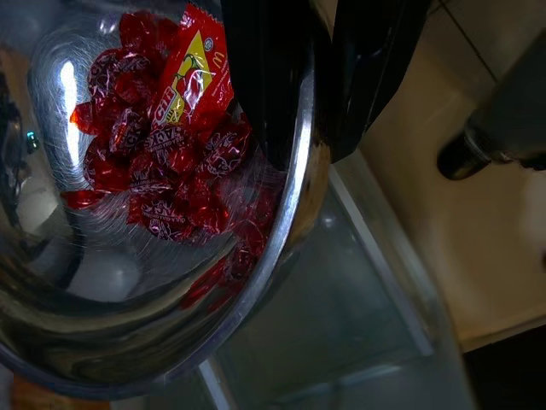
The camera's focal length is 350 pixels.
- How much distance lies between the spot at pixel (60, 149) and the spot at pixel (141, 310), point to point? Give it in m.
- Somewhere around 0.091 m.
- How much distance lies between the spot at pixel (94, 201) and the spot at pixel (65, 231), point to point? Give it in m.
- Somewhere around 0.023 m.
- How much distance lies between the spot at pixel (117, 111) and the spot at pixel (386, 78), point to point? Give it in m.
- Somewhere around 0.123 m.
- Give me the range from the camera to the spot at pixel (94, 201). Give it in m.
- 0.164 m, roughly.
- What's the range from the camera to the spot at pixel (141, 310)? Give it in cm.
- Around 14.1 cm.
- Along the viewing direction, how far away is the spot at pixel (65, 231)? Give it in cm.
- 16.9 cm or so.
